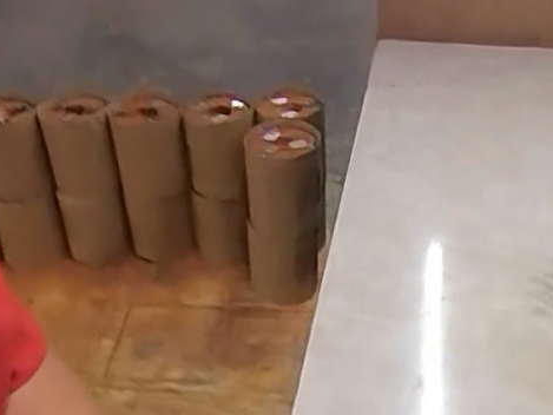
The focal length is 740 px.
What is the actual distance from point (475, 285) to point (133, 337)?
1.552 feet

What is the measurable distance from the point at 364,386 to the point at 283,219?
40.7 centimetres

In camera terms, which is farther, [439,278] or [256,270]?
[256,270]

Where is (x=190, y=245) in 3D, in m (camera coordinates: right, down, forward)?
(-0.115, 0.051, 0.992)

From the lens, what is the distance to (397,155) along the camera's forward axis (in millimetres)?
685

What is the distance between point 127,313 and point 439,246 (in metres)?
0.473

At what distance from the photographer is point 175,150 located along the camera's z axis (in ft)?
2.996

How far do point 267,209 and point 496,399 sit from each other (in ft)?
1.453

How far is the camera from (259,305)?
0.922 m

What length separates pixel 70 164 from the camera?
0.941 m

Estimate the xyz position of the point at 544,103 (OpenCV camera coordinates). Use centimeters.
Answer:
(28.3, -11.1, 77.2)

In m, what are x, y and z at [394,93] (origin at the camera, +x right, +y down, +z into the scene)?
(0.128, -0.124, 0.799)

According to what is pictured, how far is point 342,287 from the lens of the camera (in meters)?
0.544

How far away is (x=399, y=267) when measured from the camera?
22.23 inches

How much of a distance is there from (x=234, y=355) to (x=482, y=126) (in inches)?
15.05

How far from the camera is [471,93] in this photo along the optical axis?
795 millimetres

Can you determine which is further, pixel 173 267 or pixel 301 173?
pixel 173 267

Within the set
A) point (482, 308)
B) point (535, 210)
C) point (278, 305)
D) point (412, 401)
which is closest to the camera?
point (412, 401)

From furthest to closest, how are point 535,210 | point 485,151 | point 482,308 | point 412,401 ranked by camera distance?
point 485,151 → point 535,210 → point 482,308 → point 412,401

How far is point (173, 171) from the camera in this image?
0.934 m

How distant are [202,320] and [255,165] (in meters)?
0.216

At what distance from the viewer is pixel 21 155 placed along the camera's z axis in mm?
930

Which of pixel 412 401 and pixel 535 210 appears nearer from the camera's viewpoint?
pixel 412 401
